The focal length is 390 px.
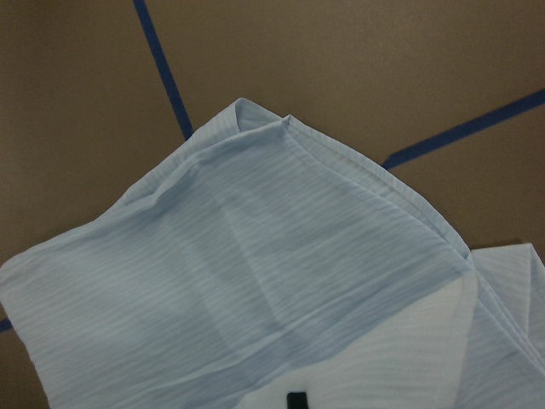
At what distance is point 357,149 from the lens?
0.972 feet

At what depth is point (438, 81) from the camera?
0.288 m

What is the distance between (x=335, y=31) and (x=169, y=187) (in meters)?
0.182

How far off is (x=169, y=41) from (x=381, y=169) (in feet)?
0.691

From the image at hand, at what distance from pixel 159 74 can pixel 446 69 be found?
0.756 feet

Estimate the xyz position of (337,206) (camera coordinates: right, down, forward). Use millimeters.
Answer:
(47, 2, 292)

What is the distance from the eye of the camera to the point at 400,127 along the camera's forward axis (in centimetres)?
29.1

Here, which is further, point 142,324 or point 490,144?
point 142,324

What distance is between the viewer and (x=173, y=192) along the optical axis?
0.322m

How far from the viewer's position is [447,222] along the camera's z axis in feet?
0.911

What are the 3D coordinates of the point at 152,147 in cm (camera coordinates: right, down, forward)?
(-10.2, -4.7, 33.2)

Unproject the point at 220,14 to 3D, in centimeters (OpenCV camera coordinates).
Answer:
(-4.5, -16.0, 33.3)

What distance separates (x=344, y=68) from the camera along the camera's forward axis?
305 millimetres

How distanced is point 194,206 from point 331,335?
14.4cm

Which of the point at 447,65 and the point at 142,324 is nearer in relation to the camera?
the point at 447,65

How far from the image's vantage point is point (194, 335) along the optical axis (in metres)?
0.302

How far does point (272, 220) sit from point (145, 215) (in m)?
0.108

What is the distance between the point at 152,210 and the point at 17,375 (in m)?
0.189

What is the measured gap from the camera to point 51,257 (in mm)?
335

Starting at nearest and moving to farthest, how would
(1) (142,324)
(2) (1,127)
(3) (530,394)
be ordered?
(3) (530,394), (1) (142,324), (2) (1,127)

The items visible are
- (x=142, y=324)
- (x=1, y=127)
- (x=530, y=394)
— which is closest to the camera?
(x=530, y=394)

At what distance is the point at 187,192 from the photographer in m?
0.319

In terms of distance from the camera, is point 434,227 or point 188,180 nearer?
point 434,227
